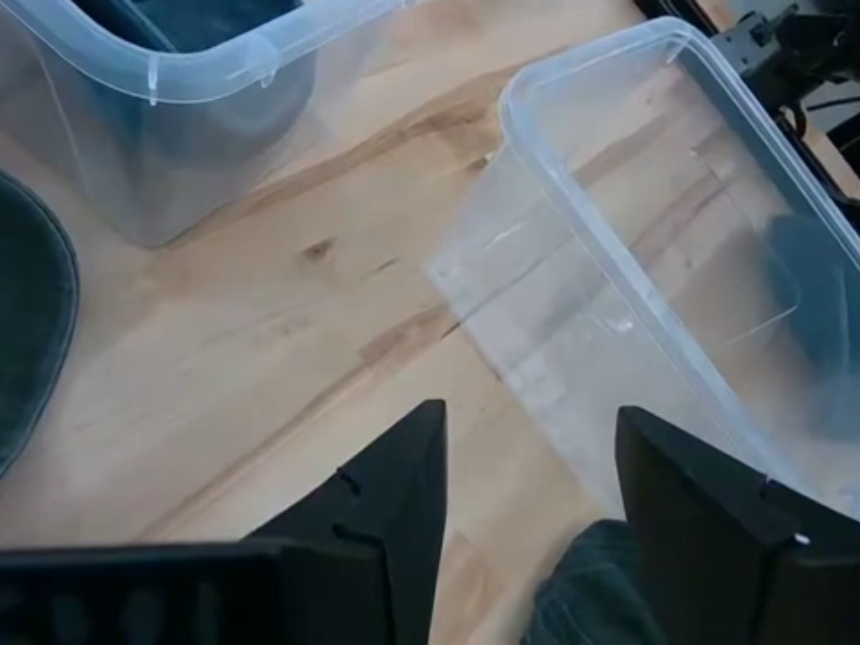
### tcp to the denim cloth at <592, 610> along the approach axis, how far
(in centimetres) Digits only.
15.2

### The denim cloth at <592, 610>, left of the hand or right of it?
right

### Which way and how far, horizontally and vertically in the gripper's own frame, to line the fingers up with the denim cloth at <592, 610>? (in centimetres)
right by 4.8, down by 20.2

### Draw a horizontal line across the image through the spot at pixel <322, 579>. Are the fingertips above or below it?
above

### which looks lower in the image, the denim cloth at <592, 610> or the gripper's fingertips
the denim cloth at <592, 610>

